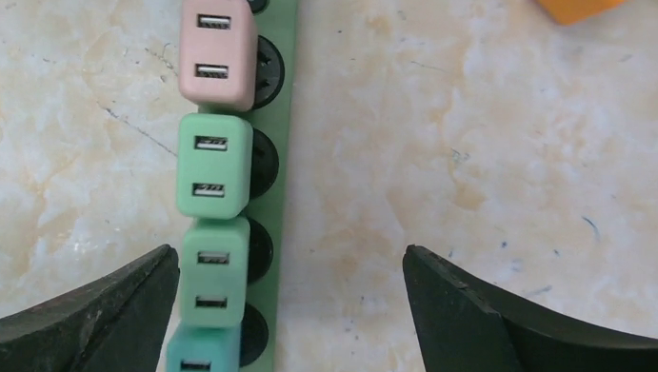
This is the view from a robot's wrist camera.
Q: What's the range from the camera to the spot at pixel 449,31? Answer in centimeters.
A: Approximately 24.2 cm.
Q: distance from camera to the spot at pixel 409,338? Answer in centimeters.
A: It's about 25.4 cm away.
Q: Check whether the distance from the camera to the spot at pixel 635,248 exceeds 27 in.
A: no
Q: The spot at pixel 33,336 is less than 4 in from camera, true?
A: yes
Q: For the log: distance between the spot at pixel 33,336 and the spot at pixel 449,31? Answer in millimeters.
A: About 241 mm, straight-line.
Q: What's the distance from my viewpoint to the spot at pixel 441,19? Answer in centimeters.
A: Its depth is about 24.1 cm.
